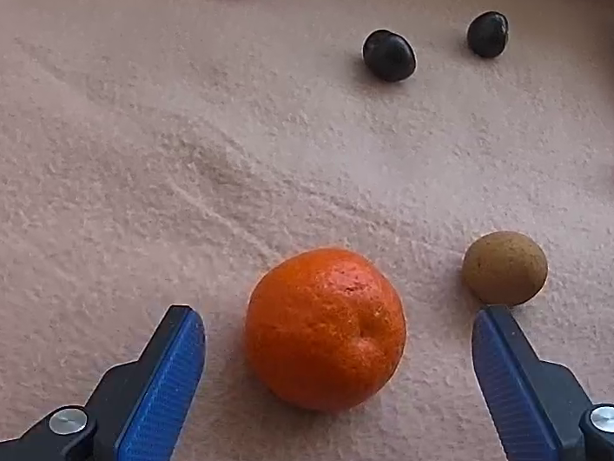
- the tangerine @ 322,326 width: 0.038m.
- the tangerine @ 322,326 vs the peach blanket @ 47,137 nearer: The tangerine.
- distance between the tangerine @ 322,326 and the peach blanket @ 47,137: 0.108m.
